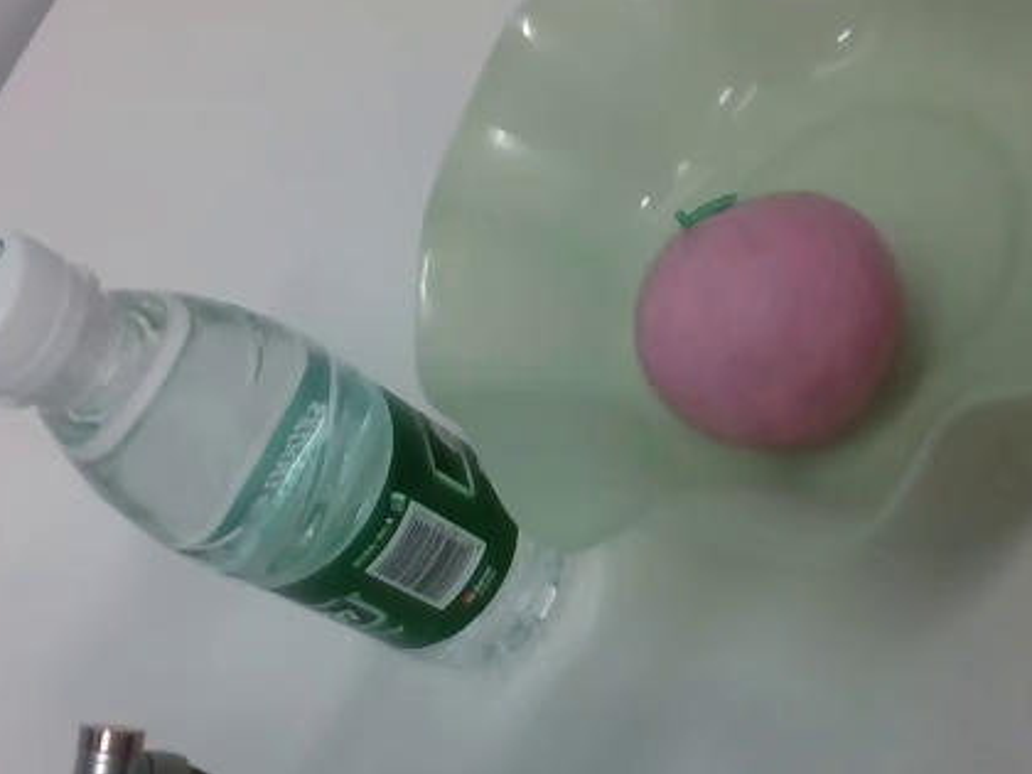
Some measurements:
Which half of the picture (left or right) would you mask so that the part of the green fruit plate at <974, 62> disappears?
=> Right.
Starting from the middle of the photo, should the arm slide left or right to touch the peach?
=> Right.
